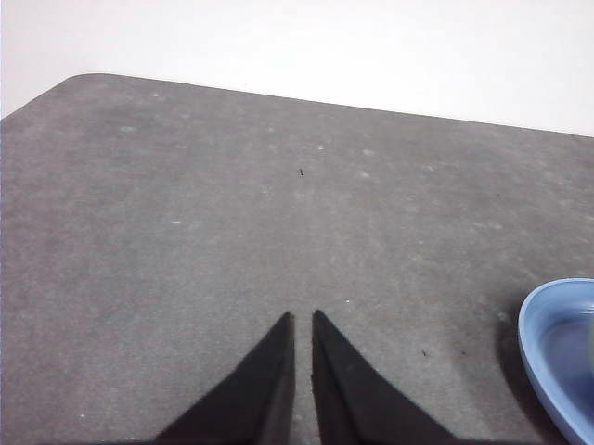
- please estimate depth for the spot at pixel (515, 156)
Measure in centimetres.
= 63.1
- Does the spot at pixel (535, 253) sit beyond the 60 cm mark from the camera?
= no
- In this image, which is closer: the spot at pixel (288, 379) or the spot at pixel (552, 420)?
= spot at pixel (288, 379)
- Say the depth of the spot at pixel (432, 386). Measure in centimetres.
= 25.9
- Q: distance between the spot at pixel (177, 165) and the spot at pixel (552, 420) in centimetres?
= 38.9
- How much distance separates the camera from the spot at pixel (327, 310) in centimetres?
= 30.2
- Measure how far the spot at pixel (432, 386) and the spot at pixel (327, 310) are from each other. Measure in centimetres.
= 8.4
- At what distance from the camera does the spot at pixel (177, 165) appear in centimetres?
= 45.2
